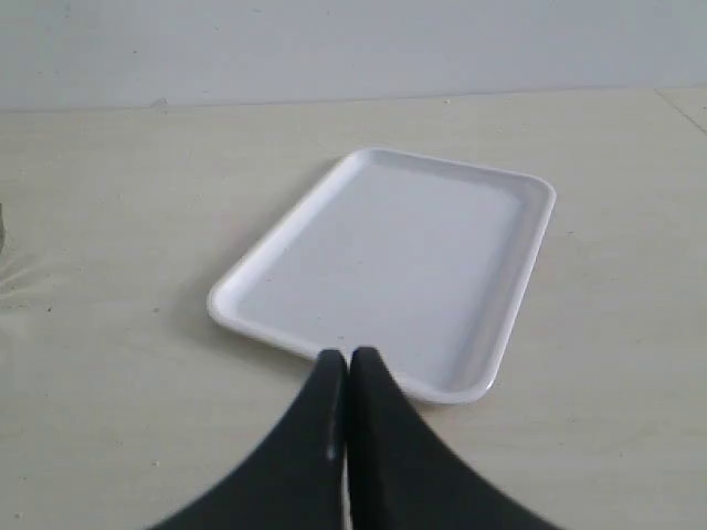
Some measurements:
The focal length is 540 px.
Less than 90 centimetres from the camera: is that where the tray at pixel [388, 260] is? yes
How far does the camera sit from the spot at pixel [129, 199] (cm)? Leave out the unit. 49.7
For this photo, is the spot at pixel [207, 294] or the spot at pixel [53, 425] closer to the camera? spot at pixel [53, 425]
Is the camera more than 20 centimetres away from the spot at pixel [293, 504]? no
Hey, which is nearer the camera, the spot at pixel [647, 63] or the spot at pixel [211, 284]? spot at pixel [211, 284]
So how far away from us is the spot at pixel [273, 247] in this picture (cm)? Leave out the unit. 42.9
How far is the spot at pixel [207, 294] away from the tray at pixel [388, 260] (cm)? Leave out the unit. 13.6
